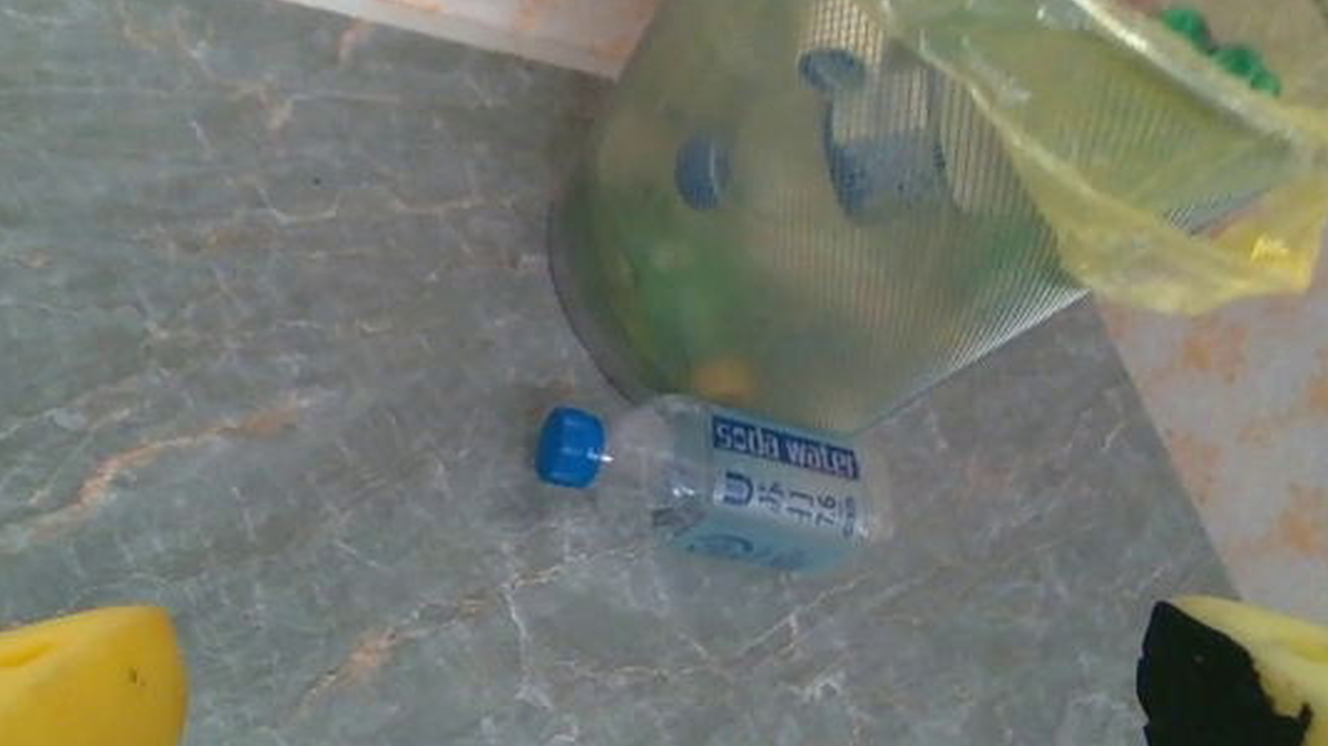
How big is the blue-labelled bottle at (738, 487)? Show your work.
Real size: about 16.0 cm
Endpoints: (538, 438), (888, 525)
Size in pixels = sqrt((888 - 538)^2 + (525 - 438)^2) = 361 px
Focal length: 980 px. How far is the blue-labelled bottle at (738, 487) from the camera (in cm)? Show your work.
Depth = focal length * real size / size in pixels = 980 * 16.0 / 361 = 43.4 cm
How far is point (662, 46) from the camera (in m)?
0.422
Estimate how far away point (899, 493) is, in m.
0.530
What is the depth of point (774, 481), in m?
0.416
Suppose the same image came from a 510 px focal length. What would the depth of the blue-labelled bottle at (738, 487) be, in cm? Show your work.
Depth = focal length * real size / size in pixels = 510 * 16.0 / 361 = 22.6 cm
